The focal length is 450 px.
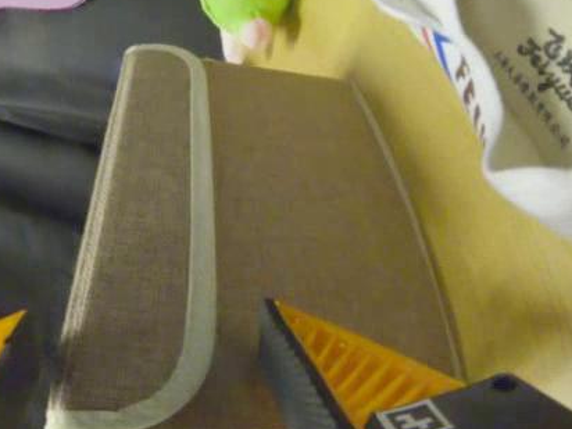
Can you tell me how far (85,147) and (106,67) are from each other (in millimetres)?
235

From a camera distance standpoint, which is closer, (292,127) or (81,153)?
(292,127)

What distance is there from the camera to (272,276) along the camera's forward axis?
0.179 m

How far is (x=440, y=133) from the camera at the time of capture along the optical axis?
0.254 m

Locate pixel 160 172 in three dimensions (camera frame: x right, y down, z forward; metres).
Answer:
(-0.053, -0.020, 0.187)

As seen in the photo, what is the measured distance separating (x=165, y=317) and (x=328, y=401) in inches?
2.78

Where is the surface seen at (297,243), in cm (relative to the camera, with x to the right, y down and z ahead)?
(0.6, 1.4, 19.6)

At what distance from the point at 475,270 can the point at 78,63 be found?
39.59 inches

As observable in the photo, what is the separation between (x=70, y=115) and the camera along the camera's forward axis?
1046 millimetres

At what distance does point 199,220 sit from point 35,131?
3.391ft

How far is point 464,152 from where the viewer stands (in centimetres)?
23.6

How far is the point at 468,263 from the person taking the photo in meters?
0.218

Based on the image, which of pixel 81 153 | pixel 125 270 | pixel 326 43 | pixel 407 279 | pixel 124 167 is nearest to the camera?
pixel 125 270

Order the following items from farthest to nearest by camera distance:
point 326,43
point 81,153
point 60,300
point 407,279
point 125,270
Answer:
point 81,153 → point 60,300 → point 326,43 → point 407,279 → point 125,270

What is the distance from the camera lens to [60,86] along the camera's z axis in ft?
3.195

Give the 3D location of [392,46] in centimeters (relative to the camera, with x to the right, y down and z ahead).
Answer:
(8.3, -13.1, 30.2)

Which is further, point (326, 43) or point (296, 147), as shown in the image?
point (326, 43)

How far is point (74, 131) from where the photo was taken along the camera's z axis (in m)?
1.033

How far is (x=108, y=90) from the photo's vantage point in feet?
3.289

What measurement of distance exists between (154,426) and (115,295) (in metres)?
0.053

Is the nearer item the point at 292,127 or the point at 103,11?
the point at 292,127

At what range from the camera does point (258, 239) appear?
0.619 ft

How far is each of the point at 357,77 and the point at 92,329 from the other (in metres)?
0.292
